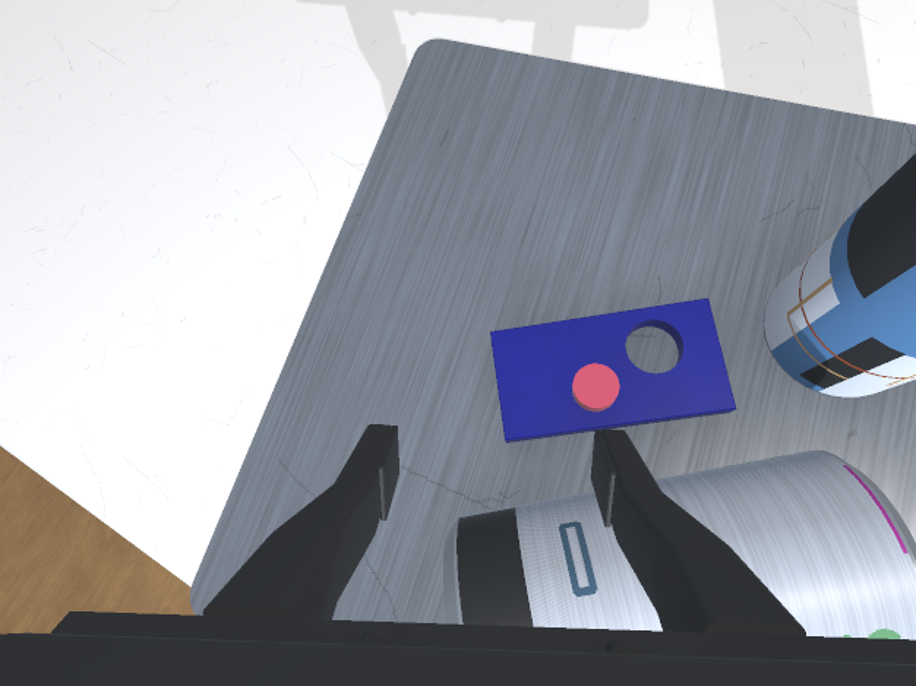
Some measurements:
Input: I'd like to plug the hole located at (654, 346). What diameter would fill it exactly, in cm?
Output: Approximately 2 cm.
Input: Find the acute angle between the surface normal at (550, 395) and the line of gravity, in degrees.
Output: Approximately 0°.
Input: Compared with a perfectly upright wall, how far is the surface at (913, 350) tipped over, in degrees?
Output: Approximately 0°.
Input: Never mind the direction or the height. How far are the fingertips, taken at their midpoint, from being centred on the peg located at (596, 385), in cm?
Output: Approximately 4 cm.
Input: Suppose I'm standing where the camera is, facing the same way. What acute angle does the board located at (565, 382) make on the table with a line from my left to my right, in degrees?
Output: Approximately 7°.
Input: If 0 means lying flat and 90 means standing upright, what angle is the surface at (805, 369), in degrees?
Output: Approximately 90°.
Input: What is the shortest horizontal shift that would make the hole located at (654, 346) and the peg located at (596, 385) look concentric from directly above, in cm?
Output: Approximately 3 cm.
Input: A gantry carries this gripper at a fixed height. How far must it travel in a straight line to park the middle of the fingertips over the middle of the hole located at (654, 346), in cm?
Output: Approximately 7 cm.
